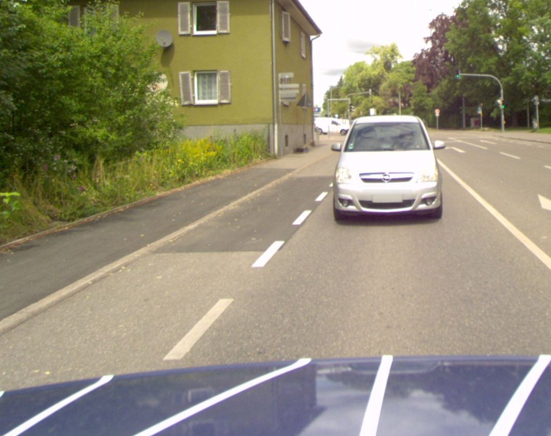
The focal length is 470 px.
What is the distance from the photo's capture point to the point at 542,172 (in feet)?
39.4

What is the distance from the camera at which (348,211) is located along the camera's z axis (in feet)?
21.2

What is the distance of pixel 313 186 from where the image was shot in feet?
39.5

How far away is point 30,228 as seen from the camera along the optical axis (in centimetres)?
774

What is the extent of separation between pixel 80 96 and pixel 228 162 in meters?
5.90

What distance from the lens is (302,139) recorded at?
24.0 metres

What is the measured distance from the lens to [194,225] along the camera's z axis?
27.1 ft

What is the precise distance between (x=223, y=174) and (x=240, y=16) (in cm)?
766

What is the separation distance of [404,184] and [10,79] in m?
5.96

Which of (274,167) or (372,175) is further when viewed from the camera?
(274,167)

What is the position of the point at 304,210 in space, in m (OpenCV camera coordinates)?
(0.63, -0.15, 9.00)

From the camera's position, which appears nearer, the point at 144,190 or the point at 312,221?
the point at 312,221

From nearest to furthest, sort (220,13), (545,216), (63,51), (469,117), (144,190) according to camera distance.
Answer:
1. (545,216)
2. (63,51)
3. (144,190)
4. (220,13)
5. (469,117)

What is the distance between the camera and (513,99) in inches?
2022

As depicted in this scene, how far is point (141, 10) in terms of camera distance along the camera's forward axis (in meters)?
19.0

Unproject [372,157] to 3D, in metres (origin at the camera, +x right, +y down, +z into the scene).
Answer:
(1.61, -0.95, 7.49)

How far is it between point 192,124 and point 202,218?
1126 centimetres

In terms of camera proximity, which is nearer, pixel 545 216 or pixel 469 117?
pixel 545 216

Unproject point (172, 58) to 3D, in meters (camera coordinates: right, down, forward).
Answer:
(-3.89, -6.27, 19.01)

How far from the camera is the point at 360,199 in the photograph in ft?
21.2

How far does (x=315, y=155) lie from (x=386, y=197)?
15.1 m

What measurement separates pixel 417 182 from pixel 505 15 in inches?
2197

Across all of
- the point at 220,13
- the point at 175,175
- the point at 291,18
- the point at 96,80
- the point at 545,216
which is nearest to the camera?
the point at 545,216
